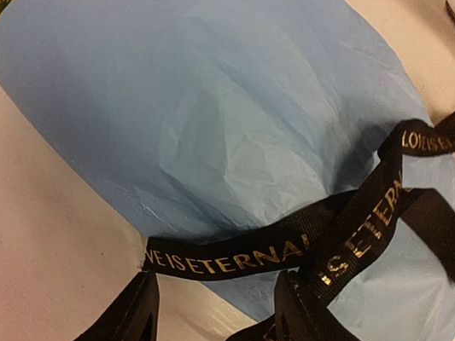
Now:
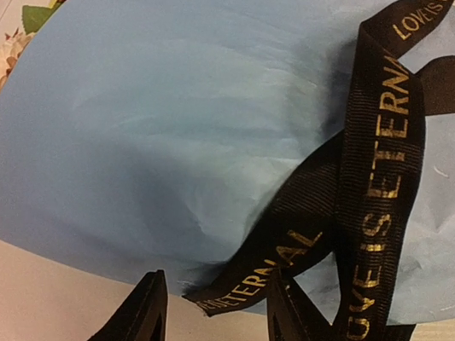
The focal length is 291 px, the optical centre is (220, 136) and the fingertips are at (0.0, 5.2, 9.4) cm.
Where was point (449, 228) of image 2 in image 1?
[369, 286]
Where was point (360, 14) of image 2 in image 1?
[389, 111]
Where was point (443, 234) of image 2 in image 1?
[364, 286]
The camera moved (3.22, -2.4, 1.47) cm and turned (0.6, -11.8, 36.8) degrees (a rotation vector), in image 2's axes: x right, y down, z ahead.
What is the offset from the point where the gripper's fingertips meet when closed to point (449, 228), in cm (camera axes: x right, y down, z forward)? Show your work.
In image 1: (369, 286)
Lens distortion: too large to triangulate
Depth by eye ≈ 7.8 cm
Right of the camera ≈ 8.2 cm
Down from the camera ≈ 3.3 cm
Offset = (right, down, depth) - fingertips = (8.2, 3.3, 7.8) - (0.0, 5.2, 9.4) = (8.2, -1.9, -1.6) cm
Would the fingertips close on that exact spot? no
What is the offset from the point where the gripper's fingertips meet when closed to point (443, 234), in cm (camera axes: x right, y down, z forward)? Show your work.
In image 1: (364, 286)
Lens distortion: too large to triangulate
Depth by eye ≈ 7.8 cm
Right of the camera ≈ 7.9 cm
Down from the camera ≈ 3.5 cm
Offset = (right, down, depth) - fingertips = (7.9, 3.5, 7.8) - (0.0, 5.2, 9.4) = (7.9, -1.7, -1.6) cm
Would the fingertips close on that exact spot? no
